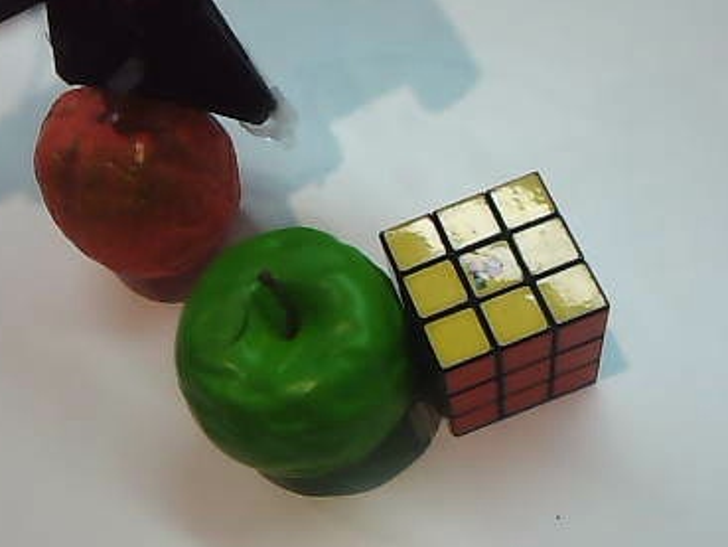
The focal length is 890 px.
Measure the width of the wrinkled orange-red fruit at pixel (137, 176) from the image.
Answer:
around 7.1 cm
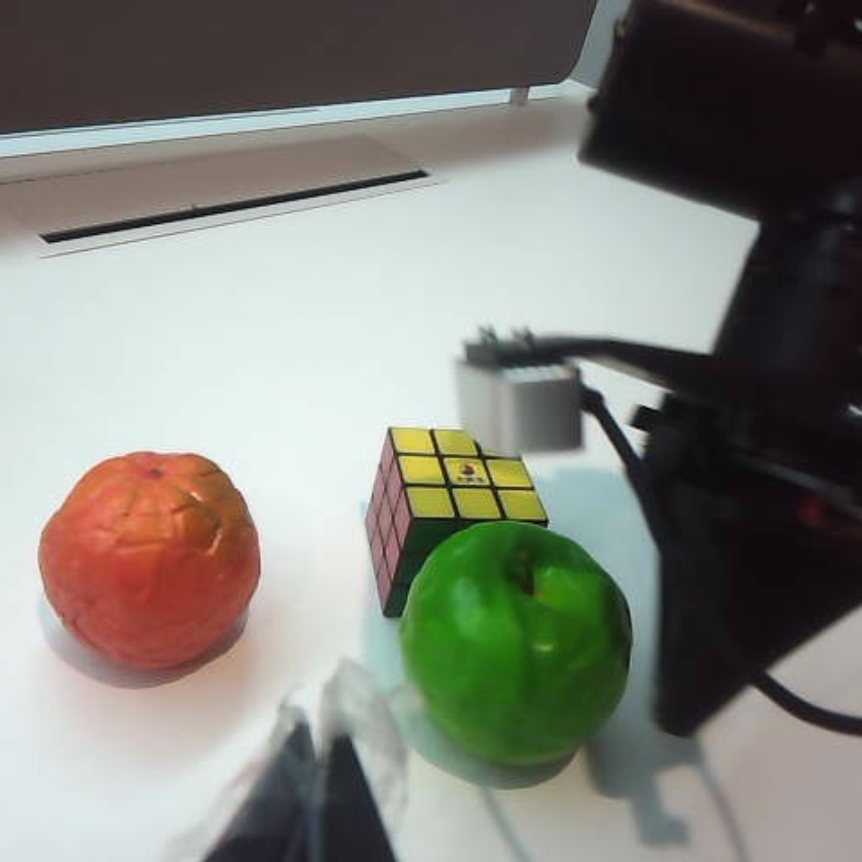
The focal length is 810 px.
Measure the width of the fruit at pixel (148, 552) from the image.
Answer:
around 7.3 cm
